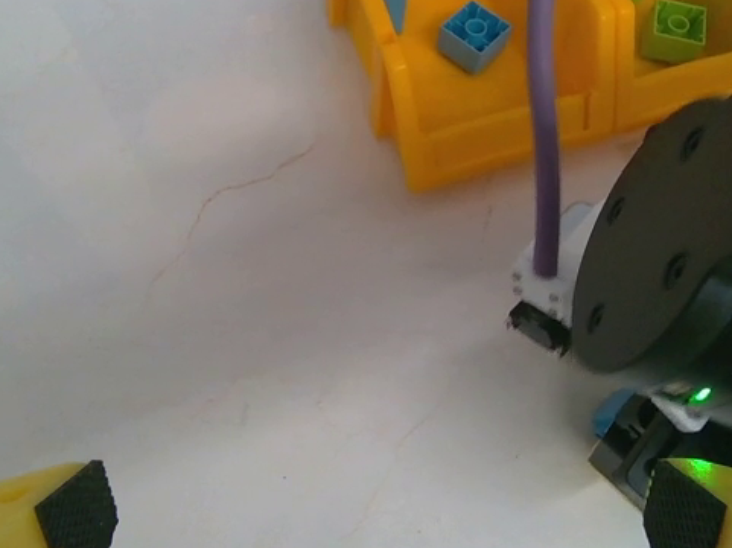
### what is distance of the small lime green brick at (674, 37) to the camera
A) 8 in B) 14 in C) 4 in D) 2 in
B

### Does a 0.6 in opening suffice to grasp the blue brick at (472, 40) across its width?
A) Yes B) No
B

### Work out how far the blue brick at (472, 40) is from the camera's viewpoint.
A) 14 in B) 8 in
A

